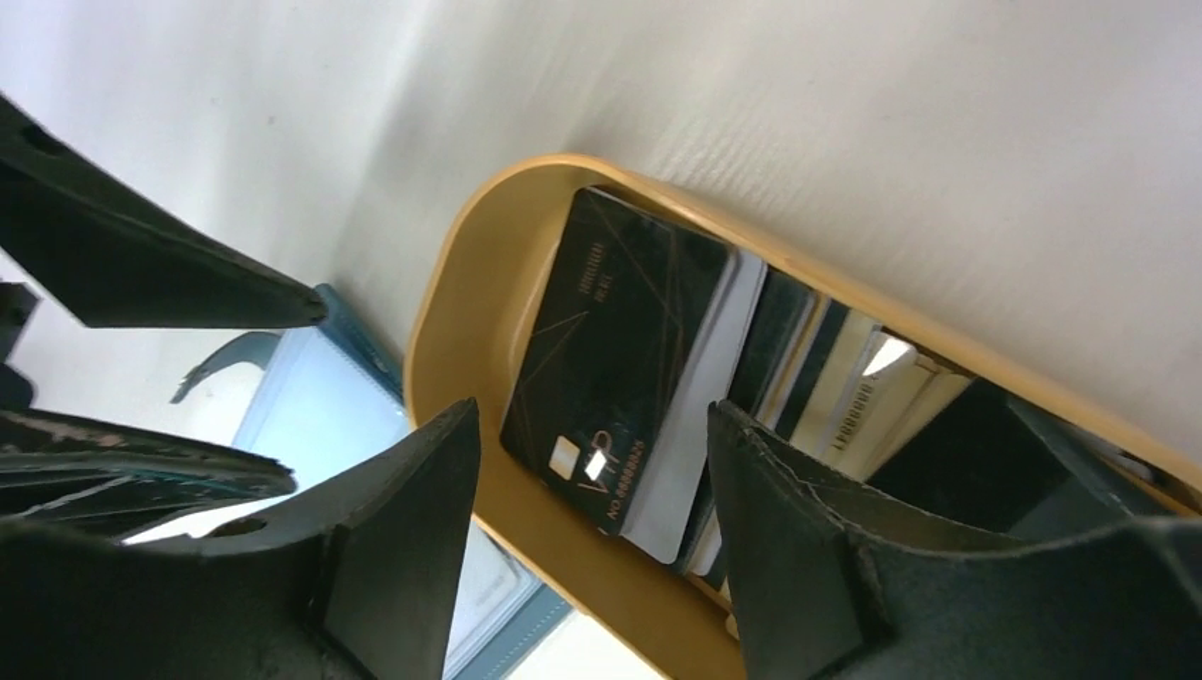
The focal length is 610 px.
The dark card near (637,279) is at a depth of 163 millimetres.
